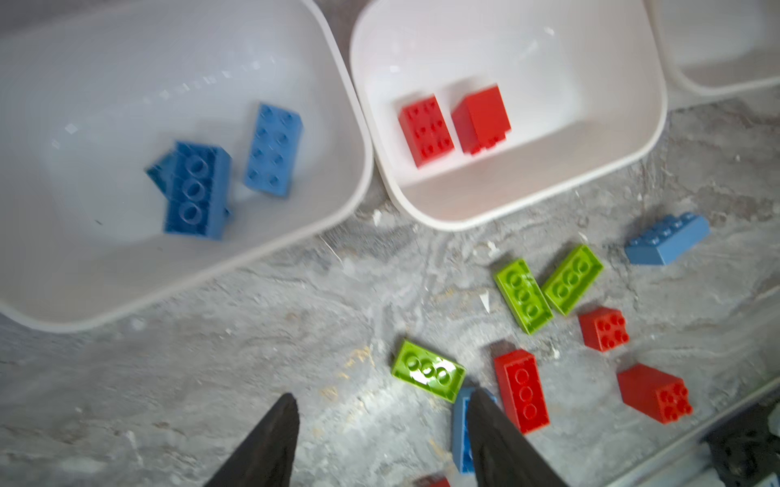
Which way the small square red plastic brick at [421, 119] moves to reach the blue brick at [280, 126], left or right in the image: left.
If the robot picked up the red lego at [654, 391], it would carry it to the blue brick at [280, 126] by moving it to the left in the frame.
The vertical direction in the picture that takes the blue brick at [280, 126] to the red lego at [654, 391] is down.
